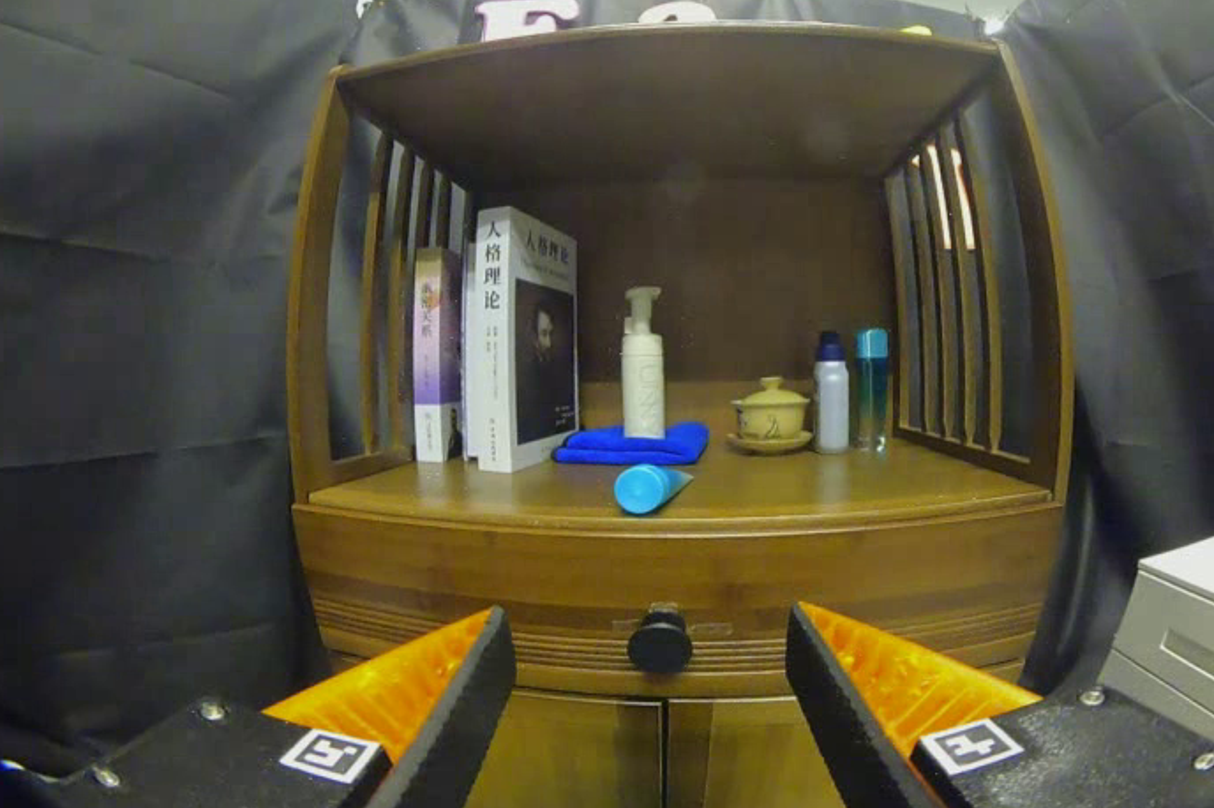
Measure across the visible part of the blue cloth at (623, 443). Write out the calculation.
True size ≈ 13.8 cm
Edges: (563, 443), (706, 443)
Size in pixels = 706 - 563 = 143 px
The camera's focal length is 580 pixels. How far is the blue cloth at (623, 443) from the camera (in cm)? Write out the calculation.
Depth = focal length * true size / size in pixels = 580 * 13.8 / 143 = 56.0 cm
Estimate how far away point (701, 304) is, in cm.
69.4
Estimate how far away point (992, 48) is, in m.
0.317
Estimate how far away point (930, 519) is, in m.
0.319
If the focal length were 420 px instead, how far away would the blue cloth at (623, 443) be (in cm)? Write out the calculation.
Depth = focal length * true size / size in pixels = 420 * 13.8 / 143 = 40.5 cm
